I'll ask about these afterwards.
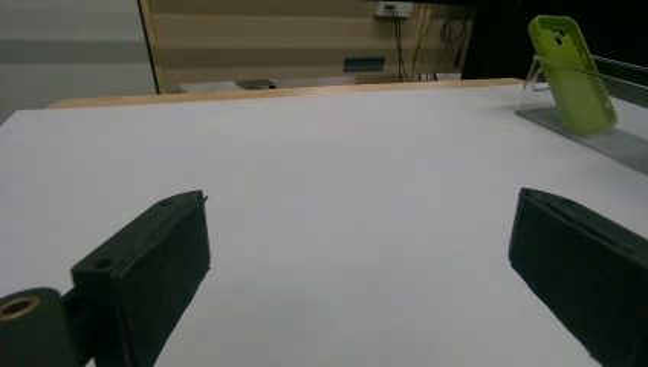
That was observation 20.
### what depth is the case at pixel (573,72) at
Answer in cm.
36.3 centimetres

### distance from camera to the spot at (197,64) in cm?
132.5 centimetres

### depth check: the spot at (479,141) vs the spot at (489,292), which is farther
The spot at (479,141)

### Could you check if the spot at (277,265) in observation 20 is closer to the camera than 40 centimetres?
Yep

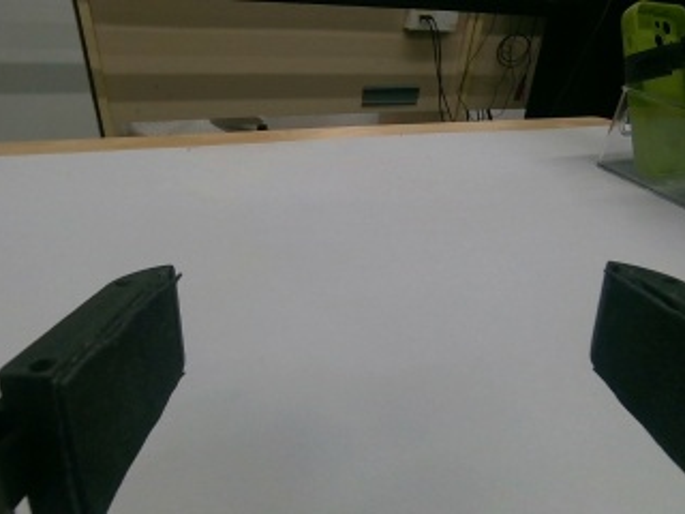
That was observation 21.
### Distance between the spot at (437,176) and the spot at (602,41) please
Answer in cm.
124.7 centimetres

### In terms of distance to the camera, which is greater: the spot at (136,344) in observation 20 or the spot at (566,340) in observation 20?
The spot at (566,340) in observation 20

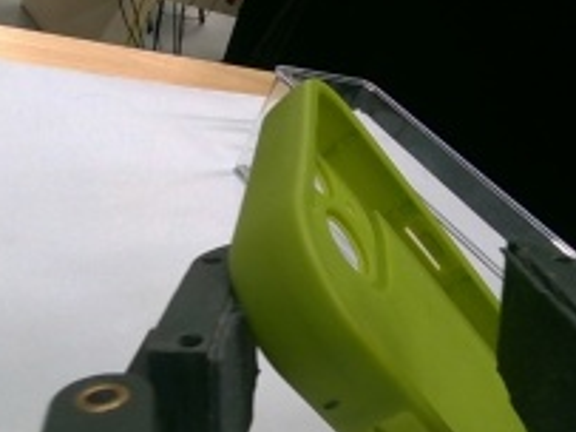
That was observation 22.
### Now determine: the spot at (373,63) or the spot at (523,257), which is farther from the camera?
The spot at (373,63)

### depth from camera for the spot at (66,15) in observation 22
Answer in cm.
184.4 centimetres

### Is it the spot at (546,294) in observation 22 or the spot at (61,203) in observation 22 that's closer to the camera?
The spot at (546,294) in observation 22

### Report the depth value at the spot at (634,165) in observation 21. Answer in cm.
41.1 centimetres

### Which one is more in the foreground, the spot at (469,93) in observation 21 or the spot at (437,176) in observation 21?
The spot at (437,176) in observation 21

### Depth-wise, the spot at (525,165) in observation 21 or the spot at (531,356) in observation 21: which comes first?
The spot at (531,356) in observation 21

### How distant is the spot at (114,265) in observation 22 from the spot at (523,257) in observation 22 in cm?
21.6 centimetres

